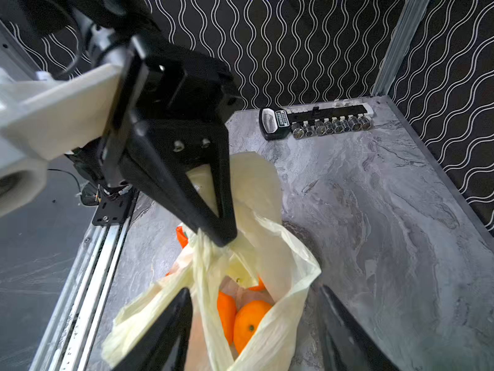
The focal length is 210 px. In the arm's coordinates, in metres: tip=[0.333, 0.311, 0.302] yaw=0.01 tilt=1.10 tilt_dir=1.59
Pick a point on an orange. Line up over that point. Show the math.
Orange: pixel (249, 317)
Where the gripper would land: (260, 333)
Gap right in the picture: about -0.017 m
Gap up in the picture: about 0.015 m
Picture right, in the arm's axes = (cos(yaw), sin(yaw)) = (cos(0.01), sin(0.01)) = (1.000, 0.010)
Picture up, in the arm's axes = (-sin(yaw), cos(yaw)) = (-0.010, 1.000)
Move = gap right * picture right + gap up * picture up = -0.017 * (1.000, 0.010) + 0.015 * (-0.010, 1.000) = (-0.017, 0.015) m
New position = tip + move = (0.333, 0.311) + (-0.017, 0.015) = (0.316, 0.326) m
Distance to move = sqrt((-0.017)^2 + 0.015^2) = 0.023 m
Lined up before the move (within 0.02 m)? 0.023 >= 0.02, so no
